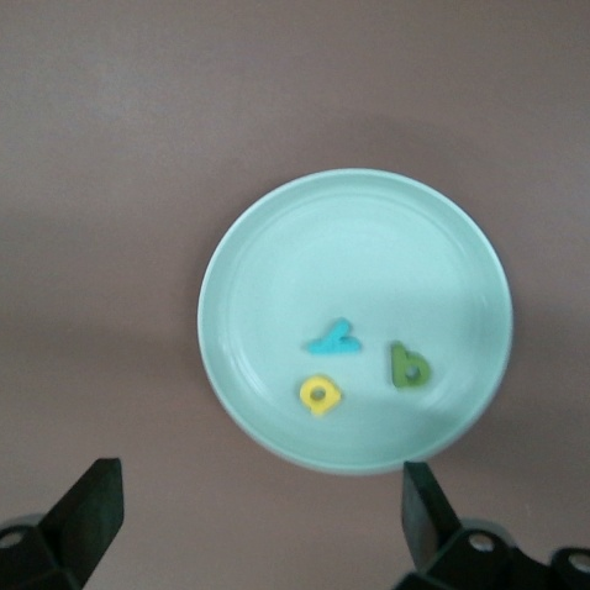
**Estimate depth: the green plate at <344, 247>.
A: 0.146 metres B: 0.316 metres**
B: 0.316 metres

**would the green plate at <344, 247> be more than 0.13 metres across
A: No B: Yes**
B: Yes

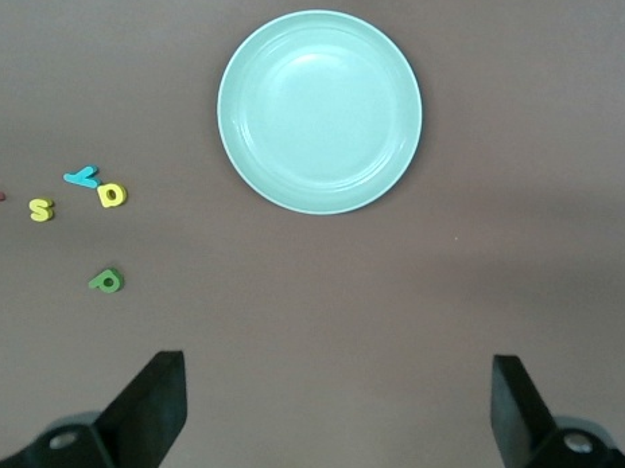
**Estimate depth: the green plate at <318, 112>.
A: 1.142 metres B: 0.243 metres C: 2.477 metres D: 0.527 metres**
D: 0.527 metres

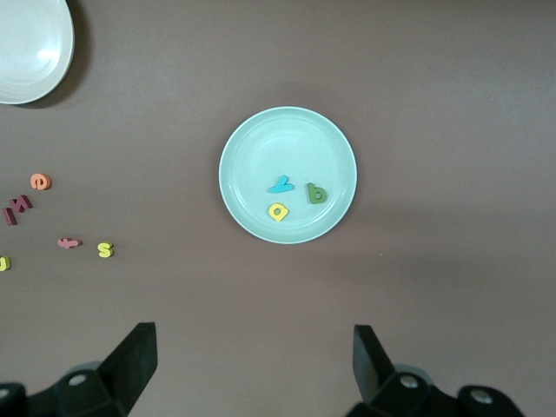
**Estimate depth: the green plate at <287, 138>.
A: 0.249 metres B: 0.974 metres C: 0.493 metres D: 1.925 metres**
C: 0.493 metres

